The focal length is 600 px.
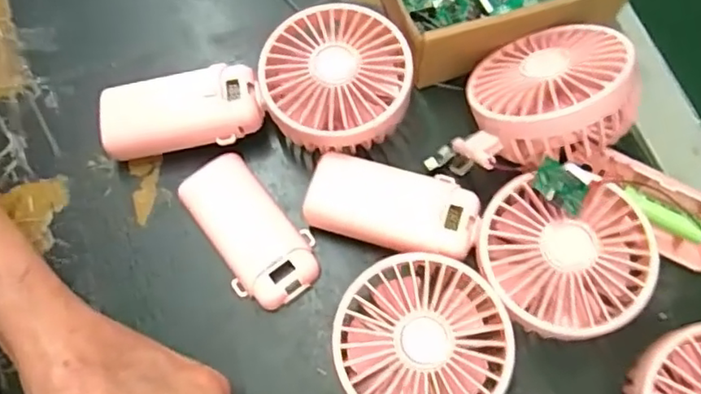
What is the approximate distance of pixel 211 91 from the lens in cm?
35.7

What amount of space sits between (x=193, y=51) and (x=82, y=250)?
0.473 ft

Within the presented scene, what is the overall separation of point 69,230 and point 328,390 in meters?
0.18

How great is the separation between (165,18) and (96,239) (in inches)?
6.20

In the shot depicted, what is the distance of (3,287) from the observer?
261mm

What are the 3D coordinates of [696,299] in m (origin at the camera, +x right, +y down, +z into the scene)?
(0.196, 0.058, 0.342)

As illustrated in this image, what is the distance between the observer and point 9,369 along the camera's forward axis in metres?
0.34

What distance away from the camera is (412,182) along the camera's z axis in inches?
13.37

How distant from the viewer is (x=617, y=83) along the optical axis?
0.996 ft

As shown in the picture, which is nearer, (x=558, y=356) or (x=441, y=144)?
(x=558, y=356)

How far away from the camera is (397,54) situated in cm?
35.4

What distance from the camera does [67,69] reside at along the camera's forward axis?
0.40m

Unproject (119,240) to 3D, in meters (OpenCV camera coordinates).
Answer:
(-0.137, 0.026, 0.360)

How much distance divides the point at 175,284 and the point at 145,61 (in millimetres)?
150

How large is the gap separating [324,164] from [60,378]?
17.3cm

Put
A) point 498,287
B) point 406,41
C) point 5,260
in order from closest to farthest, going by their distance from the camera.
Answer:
point 5,260, point 498,287, point 406,41

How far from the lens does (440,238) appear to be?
32.6 centimetres

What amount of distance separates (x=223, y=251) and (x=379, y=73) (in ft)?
0.45

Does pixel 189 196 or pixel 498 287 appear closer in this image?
pixel 498 287

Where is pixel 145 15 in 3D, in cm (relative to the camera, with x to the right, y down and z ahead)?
(-13.9, -12.4, 41.1)

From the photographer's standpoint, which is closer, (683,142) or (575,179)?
(575,179)

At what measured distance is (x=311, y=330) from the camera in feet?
1.13

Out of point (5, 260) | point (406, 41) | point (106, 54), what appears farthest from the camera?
point (106, 54)
